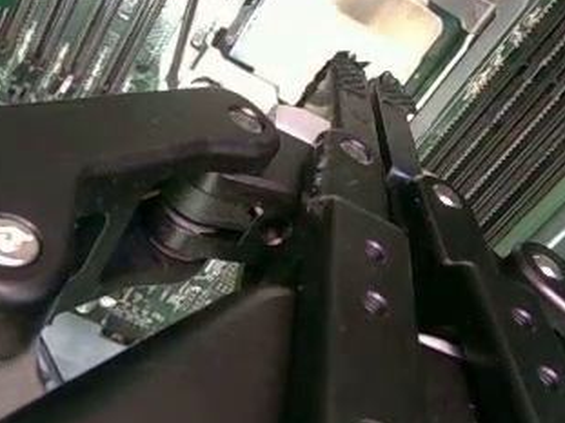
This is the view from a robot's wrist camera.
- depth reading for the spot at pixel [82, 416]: 6.2 centimeters
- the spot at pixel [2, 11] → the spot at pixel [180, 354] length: 14.2 centimeters
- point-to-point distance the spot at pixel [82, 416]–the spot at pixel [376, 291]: 3.7 centimeters
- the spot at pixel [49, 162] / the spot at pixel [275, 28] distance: 11.5 centimeters
